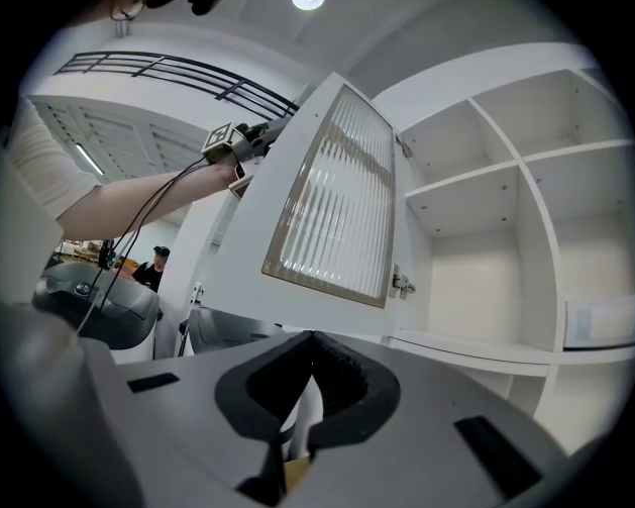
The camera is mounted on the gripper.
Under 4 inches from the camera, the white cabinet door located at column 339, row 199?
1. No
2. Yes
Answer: 1. No
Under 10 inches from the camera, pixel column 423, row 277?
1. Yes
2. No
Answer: 2. No
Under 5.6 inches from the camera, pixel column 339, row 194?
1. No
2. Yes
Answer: 1. No
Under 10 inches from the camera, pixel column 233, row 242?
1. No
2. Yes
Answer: 2. Yes
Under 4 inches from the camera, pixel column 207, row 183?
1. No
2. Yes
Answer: 1. No
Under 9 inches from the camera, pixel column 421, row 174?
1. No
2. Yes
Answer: 1. No
